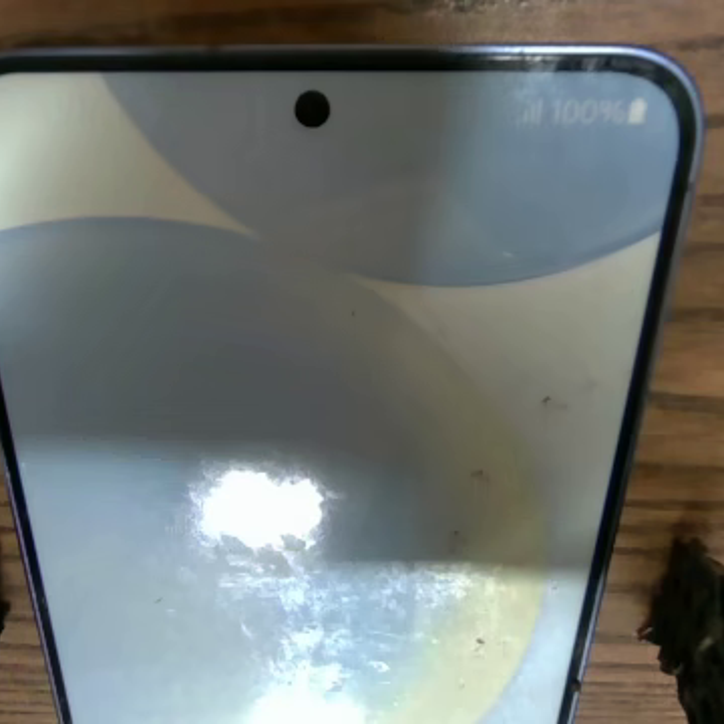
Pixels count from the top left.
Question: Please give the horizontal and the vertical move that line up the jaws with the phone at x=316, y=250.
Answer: The move is 0.2 cm right and 5.3 cm up.

